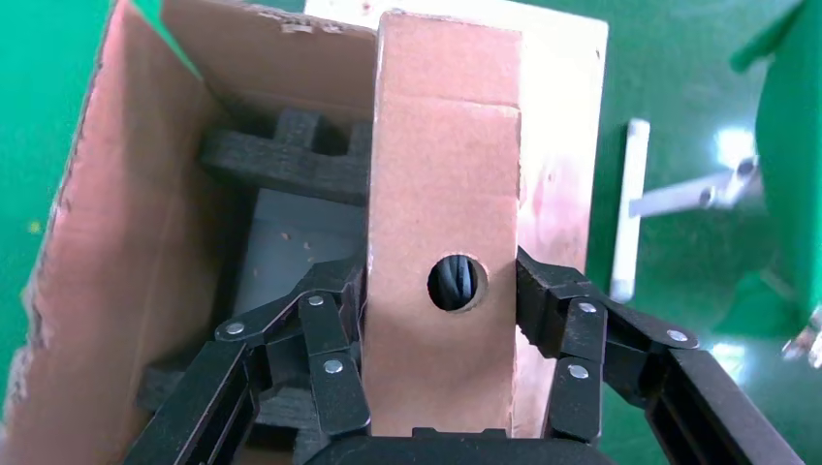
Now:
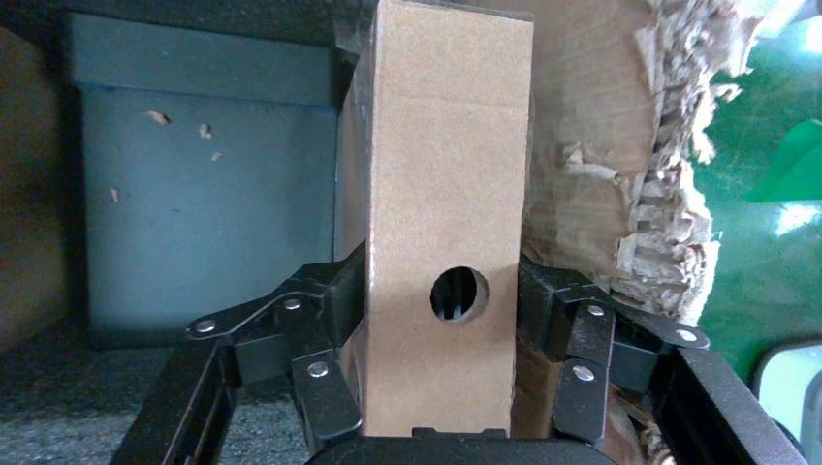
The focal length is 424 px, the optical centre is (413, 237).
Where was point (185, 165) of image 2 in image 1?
[294, 261]
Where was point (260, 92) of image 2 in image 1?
[341, 228]
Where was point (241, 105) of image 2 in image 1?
[330, 233]
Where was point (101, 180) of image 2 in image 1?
[251, 265]
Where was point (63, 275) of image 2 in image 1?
[215, 314]
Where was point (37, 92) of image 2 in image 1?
[231, 217]
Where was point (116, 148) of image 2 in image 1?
[262, 249]
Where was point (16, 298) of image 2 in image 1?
[197, 322]
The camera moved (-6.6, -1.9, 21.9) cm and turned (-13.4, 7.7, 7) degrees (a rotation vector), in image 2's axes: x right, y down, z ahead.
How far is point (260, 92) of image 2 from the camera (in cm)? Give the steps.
Same point in image 1: (341, 228)
Lens distortion: small
Without the rotation = (341, 228) rotated by (13.4, -7.7, -7) degrees = (270, 138)
Disparity in y = 138 - 92 = 46 px
Pixels from centre = 138 - 237 = -99 px
Depth = (focal length * move down - pixels from centre * move ahead) / disparity = (424 * (-1.9) - (-99) * 21.9) / 46 = (-805.6 - (-2168.1)) / 46 = 1362.5 / 46 = 29.6 cm
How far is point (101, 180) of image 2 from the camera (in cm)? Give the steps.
Same point in image 1: (251, 265)
Lens distortion: small
Without the rotation = (251, 265) rotated by (13.4, -7.7, -7) degrees = (179, 189)
Disparity in x = 179 - 101 = 78 px
Pixels from centre = 179 - 413 = -234 px
Depth = (focal length * move right - pixels from centre * move ahead) / disparity = (424 * (-6.6) - (-234) * 21.9) / 78 = (-2798.4 - (-5124.6)) / 78 = 2326.2 / 78 = 29.8 cm
